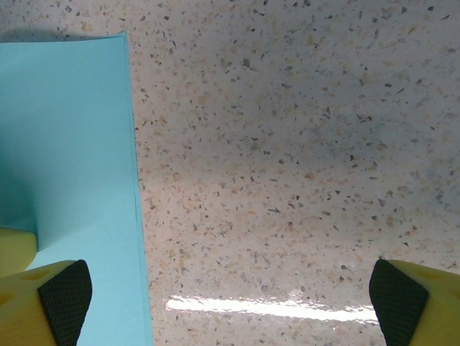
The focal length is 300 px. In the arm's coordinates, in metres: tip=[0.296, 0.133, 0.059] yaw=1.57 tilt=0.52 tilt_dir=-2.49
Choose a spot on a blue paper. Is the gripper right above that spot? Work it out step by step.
Blue paper: pixel (57, 112)
Going straight down, the gripper lands at: (265, 232)
Offset right in the image ≈ -0.126 m
Offset up in the image ≈ 0.062 m
Image right, in the arm's axes = (cos(yaw), sin(yaw)) = (cos(1.57), sin(1.57)) = (0.001, 1.000)
Image up, in the arm's axes = (-sin(yaw), cos(yaw)) = (-1.000, 0.001)
Move = offset right * image right + offset up * image up = -0.126 * (0.001, 1.000) + 0.062 * (-1.000, 0.001) = (-0.062, -0.126) m
Target = tip + move = (0.296, 0.133) + (-0.062, -0.126) = (0.234, 0.007) m
Length of the move = sqrt((-0.062)^2 + (-0.126)^2) = 0.140 m
Lined up (within 0.02 m)? 0.140 >= 0.02, so no
